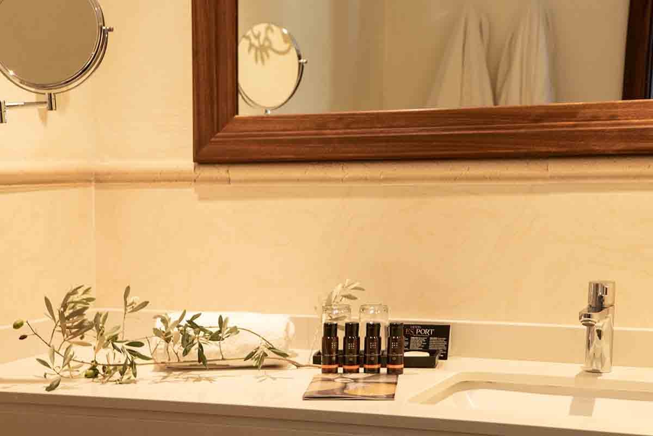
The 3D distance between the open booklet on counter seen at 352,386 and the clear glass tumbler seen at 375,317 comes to 19 cm.
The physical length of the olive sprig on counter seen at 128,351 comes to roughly 50 cm.
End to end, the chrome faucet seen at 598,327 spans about 16 cm.
